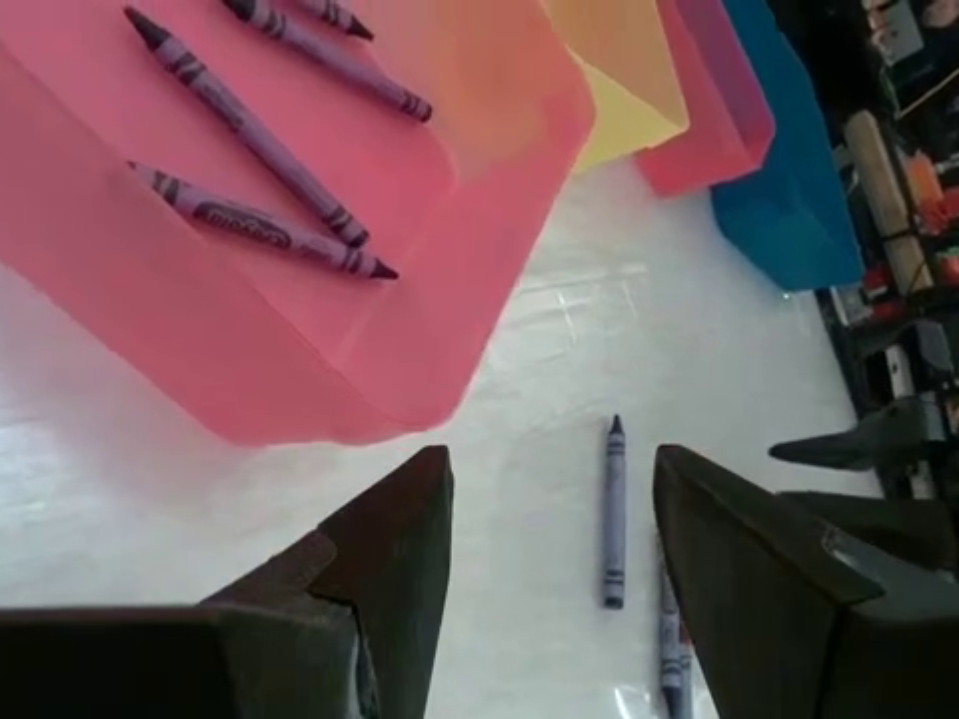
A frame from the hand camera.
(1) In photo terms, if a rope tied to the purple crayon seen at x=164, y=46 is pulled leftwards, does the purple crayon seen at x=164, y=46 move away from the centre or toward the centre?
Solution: away from the centre
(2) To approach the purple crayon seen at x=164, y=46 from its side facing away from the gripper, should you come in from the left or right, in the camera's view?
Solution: left
